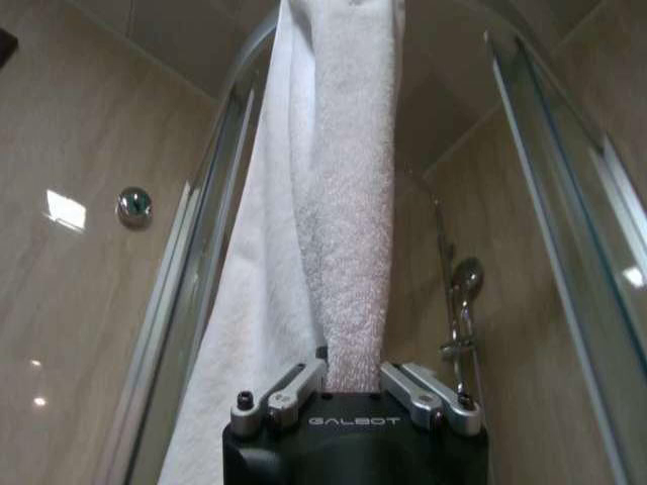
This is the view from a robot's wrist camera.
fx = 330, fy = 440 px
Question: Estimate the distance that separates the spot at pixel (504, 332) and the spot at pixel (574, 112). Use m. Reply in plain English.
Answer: The actual distance between the spot at pixel (504, 332) and the spot at pixel (574, 112) is close to 0.463 m.

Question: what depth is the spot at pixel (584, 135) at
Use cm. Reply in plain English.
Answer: From where the picture was taken, the spot at pixel (584, 135) is about 81.0 cm away.

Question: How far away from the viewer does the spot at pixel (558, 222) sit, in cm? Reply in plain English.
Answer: The spot at pixel (558, 222) sits 48.5 cm from the camera.

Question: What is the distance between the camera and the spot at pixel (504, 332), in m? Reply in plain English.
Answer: Measured from the camera, the spot at pixel (504, 332) is 0.942 m away.

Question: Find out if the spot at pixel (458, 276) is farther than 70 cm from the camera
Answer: yes

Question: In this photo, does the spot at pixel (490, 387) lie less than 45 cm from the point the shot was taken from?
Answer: no

